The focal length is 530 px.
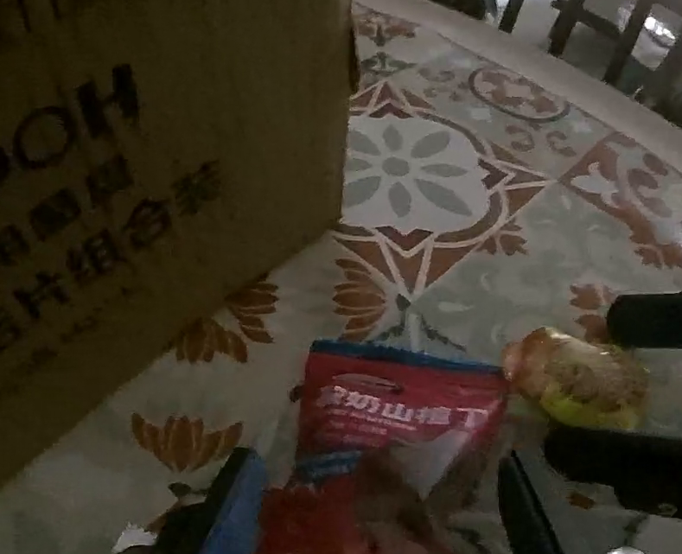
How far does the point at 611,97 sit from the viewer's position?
24.5 centimetres

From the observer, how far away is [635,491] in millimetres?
102

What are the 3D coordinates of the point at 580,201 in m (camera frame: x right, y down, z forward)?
(0.096, -0.032, 0.198)

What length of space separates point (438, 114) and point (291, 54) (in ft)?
0.426

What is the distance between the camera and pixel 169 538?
0.082 metres

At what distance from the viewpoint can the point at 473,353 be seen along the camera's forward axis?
0.156m

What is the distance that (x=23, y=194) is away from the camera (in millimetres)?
87

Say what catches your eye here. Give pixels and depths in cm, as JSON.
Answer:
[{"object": "patterned tablecloth", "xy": [474, 187], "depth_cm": 20.1}, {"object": "cardboard box", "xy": [25, 152], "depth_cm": 8.2}, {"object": "yellow snack packet", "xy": [578, 381], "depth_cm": 12.8}, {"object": "red snack packet", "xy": [388, 498], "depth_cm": 11.0}]

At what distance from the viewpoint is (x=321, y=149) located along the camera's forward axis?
0.148 meters

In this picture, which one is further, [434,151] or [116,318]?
[434,151]

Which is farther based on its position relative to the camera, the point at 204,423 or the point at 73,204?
the point at 204,423

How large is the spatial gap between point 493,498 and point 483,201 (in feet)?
0.365

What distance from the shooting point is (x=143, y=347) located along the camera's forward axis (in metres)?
0.145

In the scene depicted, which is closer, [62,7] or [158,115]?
[62,7]

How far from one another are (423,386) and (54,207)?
0.099 metres

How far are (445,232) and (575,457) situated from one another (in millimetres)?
94

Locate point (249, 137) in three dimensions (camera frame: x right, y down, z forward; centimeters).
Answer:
(-2.2, -3.4, 12.5)

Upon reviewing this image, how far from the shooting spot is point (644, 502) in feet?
0.325
